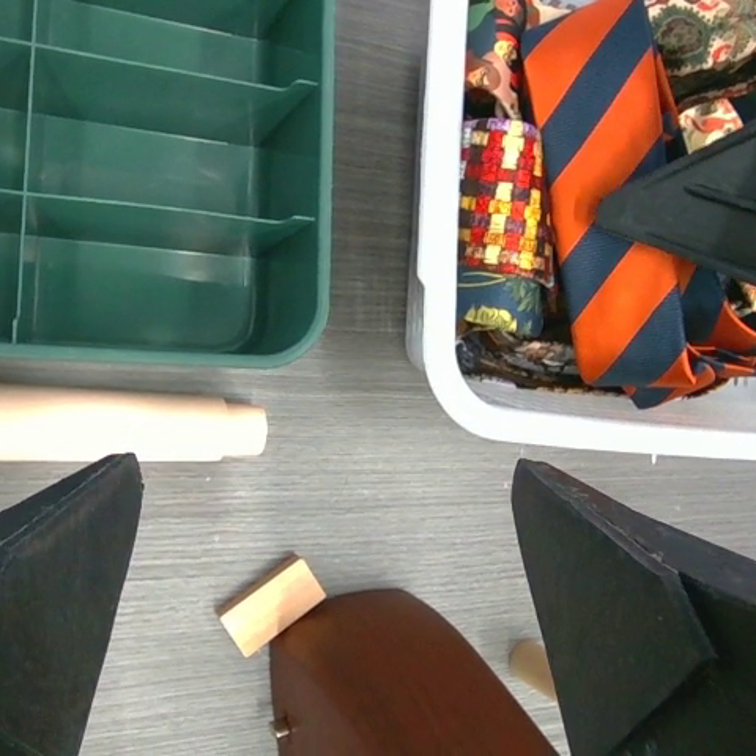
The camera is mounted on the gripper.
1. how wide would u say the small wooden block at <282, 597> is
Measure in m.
0.028 m
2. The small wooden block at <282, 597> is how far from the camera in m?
0.340 m
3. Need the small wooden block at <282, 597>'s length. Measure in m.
0.049 m
